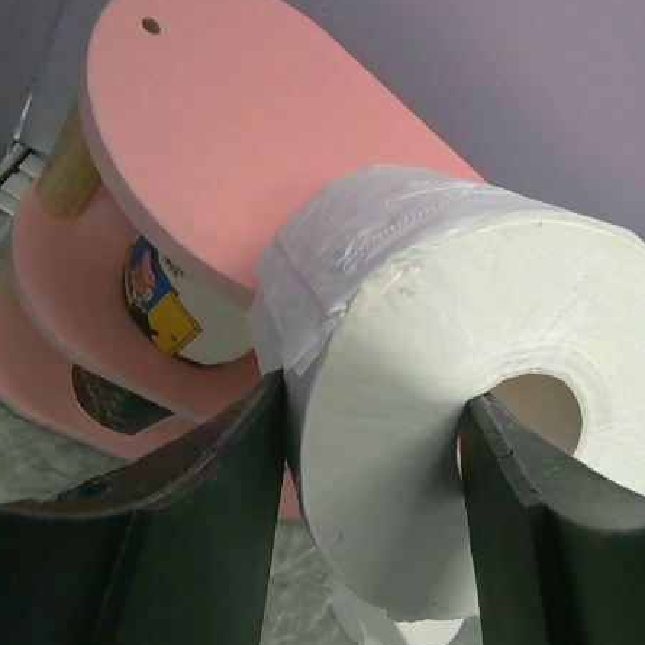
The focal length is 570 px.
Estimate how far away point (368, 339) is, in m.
0.118
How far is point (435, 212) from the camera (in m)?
0.130
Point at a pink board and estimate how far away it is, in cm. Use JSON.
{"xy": [223, 107], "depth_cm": 25.9}
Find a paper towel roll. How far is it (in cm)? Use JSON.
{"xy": [421, 289], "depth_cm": 11.8}
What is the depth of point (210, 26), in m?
0.269
